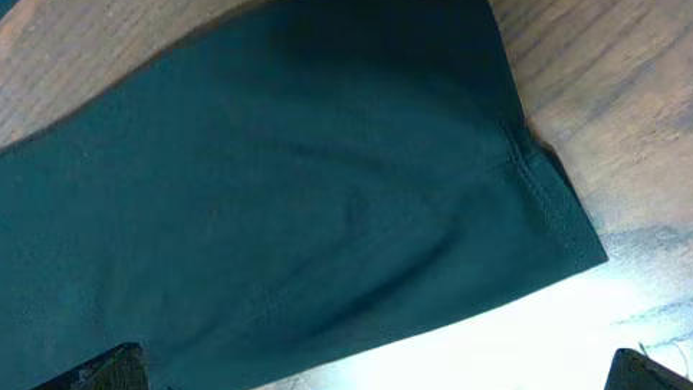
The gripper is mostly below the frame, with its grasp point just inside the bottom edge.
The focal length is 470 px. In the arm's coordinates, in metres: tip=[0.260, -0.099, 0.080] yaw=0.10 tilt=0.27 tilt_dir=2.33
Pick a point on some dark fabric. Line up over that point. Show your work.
Dark fabric: at (298, 200)
Going straight down, the gripper lands at: (416, 253)
Error right in the image ≈ -0.047 m
Error up in the image ≈ 0.020 m
Image right, in the arm's axes = (cos(yaw), sin(yaw)) = (cos(0.10), sin(0.10)) = (0.995, 0.100)
Image up, in the arm's axes = (-sin(yaw), cos(yaw)) = (-0.100, 0.995)
Move = error right × image right + error up × image up = -0.047 × (0.995, 0.100) + 0.020 × (-0.100, 0.995) = (-0.049, 0.015) m
New position = tip + move = (0.260, -0.099) + (-0.049, 0.015) = (0.211, -0.084) m
Distance to move = √((-0.049)² + 0.015²) = 0.051 m
Lined up before the move (within 0.02 m)? 0.051 ≥ 0.02, so no
